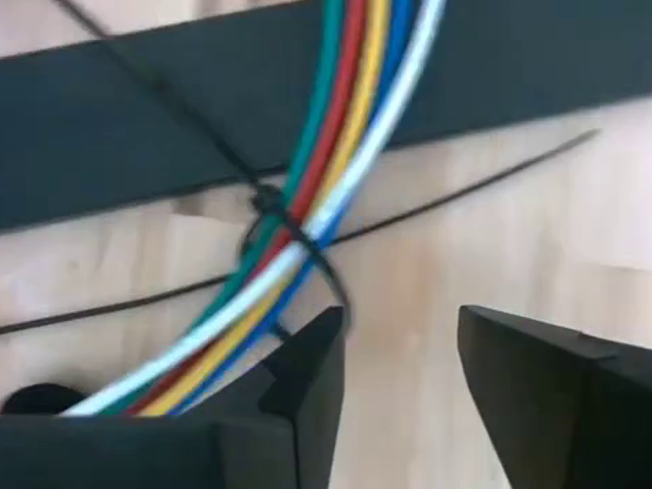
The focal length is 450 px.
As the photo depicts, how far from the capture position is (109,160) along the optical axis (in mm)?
146

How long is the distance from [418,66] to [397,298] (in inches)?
2.90

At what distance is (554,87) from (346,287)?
3.80 inches

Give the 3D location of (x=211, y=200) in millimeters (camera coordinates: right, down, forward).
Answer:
(-37, -14, 149)

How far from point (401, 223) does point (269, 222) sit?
1.74 inches

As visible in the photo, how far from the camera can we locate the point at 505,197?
14.8 cm

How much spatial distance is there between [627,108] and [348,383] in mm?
136

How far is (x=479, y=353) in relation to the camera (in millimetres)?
91

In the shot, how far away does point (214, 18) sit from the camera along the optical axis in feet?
0.478

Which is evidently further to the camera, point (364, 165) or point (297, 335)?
point (364, 165)

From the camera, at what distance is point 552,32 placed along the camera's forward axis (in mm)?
143

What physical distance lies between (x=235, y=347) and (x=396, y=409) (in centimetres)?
5.8

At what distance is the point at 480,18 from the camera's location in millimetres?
143

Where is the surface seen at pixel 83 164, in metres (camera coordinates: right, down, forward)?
(-0.076, -0.025, 0.146)

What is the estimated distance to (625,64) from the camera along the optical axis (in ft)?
0.468

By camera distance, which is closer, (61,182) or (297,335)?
(297,335)

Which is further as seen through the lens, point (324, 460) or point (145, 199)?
point (145, 199)

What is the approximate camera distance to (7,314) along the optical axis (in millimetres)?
150

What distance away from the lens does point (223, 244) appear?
0.149 meters

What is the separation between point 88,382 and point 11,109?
0.090 metres

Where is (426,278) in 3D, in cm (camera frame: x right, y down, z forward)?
(3.4, 1.2, 14.9)
